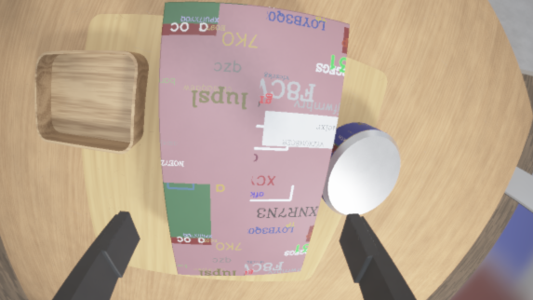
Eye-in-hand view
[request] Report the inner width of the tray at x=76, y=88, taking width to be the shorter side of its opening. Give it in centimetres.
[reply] 7.3
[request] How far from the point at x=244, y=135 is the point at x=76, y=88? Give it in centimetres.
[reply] 15.8
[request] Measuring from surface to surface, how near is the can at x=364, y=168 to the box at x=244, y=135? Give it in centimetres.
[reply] 1.0
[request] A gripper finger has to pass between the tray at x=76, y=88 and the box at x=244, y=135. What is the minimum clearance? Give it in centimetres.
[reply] 2.5
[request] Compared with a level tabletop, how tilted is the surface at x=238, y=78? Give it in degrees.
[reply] 0
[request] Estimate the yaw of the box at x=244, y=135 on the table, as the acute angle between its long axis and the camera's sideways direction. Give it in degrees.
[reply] 84
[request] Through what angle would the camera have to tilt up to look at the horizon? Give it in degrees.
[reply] 67
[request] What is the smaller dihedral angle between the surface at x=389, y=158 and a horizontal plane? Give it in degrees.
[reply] 0
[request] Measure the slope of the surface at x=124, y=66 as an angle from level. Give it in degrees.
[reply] 0
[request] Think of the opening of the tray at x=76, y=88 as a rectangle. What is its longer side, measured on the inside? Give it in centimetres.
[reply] 10.2
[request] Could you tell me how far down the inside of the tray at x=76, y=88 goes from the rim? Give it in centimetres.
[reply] 2.2
